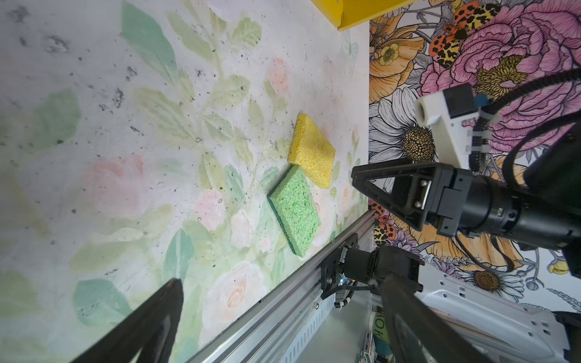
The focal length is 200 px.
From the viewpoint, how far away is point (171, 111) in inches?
6.76

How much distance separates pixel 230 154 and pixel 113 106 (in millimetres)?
103

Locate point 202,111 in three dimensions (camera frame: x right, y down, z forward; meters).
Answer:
(-0.077, -0.056, 0.194)

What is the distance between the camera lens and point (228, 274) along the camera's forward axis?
0.737ft

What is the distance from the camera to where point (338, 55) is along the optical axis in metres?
0.437

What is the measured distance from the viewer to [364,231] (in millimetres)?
633

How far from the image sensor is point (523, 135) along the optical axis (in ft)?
1.649

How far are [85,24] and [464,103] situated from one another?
1.065 feet

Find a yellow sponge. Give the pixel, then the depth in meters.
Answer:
(312,153), 0.332 meters

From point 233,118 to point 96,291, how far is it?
0.172 m

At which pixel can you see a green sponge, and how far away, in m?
[293,209], 0.290 m

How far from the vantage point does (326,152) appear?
0.370m

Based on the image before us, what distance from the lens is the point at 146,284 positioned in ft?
0.529

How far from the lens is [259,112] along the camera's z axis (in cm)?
25.4

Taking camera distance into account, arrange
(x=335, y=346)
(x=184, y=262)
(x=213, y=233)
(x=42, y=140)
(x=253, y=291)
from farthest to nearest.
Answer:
(x=335, y=346) → (x=253, y=291) → (x=213, y=233) → (x=184, y=262) → (x=42, y=140)

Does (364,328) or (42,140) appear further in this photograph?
(364,328)

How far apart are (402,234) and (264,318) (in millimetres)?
589

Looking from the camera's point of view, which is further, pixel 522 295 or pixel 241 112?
pixel 522 295

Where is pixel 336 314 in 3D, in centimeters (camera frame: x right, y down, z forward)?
(12.3, 30.1, 46.9)
